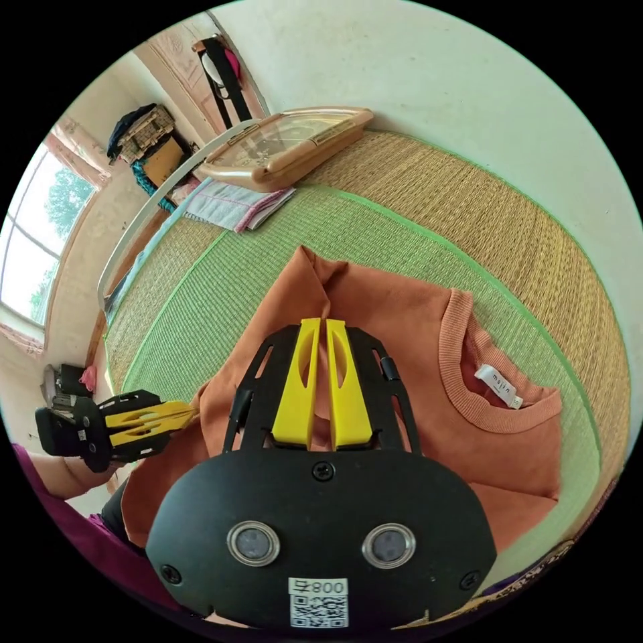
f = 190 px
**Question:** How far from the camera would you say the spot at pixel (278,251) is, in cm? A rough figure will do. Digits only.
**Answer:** 26

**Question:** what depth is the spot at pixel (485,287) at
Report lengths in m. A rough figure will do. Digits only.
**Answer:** 0.18

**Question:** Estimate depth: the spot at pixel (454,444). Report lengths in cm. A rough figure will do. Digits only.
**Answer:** 14

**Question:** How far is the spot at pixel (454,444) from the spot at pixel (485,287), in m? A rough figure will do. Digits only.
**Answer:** 0.19

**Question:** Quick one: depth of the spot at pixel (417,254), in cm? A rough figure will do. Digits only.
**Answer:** 21

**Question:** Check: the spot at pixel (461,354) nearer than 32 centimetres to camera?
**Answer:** Yes

